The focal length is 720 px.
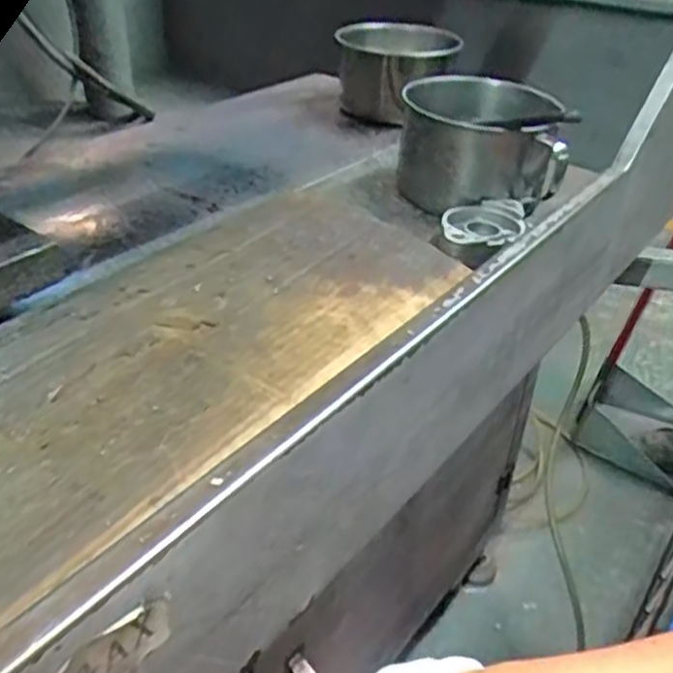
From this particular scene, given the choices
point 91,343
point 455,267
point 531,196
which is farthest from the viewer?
point 531,196

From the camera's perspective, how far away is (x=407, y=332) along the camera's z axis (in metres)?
0.424

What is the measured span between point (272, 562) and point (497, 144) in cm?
37.0

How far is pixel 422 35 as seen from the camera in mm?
856

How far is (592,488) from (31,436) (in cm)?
140.6

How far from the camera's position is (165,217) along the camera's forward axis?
61.5cm

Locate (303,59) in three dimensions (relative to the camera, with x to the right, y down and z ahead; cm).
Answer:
(-5.6, -46.3, 120.7)

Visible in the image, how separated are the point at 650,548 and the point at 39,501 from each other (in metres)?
1.373

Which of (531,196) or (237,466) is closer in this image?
(237,466)

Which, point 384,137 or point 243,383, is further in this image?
point 384,137

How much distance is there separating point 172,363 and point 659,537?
1324mm

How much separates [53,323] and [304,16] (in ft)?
2.942

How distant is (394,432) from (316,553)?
8.8cm

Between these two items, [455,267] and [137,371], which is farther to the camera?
[455,267]

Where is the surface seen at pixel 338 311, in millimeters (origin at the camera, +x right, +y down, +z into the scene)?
(2, -16, 456)

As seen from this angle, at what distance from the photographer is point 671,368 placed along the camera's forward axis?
2057mm

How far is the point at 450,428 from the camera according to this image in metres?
0.529

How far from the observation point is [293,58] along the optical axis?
1224 millimetres

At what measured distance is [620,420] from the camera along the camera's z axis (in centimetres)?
173.8

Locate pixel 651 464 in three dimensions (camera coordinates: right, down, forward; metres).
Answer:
(0.678, 0.275, 1.559)

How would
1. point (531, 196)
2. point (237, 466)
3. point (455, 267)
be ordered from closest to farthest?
point (237, 466)
point (455, 267)
point (531, 196)

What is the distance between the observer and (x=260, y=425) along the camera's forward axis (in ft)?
1.221

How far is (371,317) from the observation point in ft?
1.499
